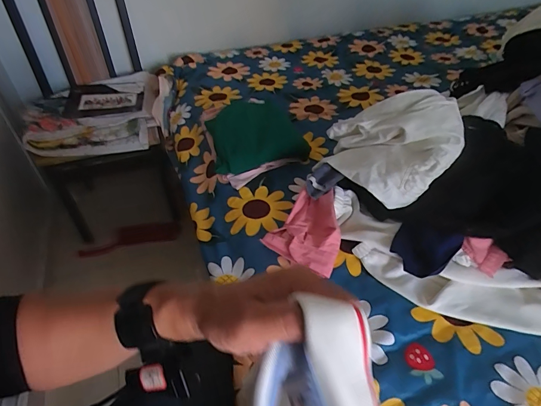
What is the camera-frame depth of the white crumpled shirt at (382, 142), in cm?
70.9
